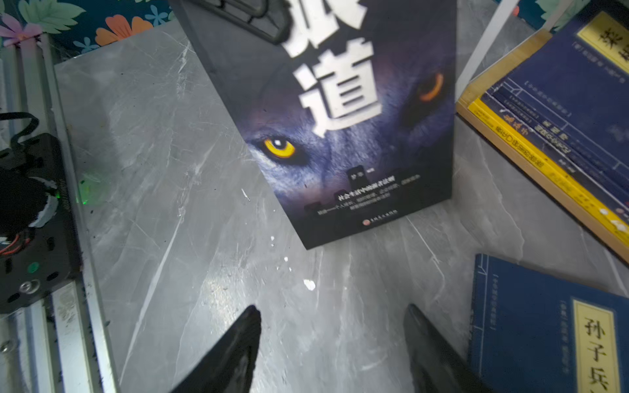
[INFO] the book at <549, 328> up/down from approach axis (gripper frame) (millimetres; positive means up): -118
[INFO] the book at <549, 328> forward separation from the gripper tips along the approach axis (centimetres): 6.7
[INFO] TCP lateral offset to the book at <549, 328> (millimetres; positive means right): +211
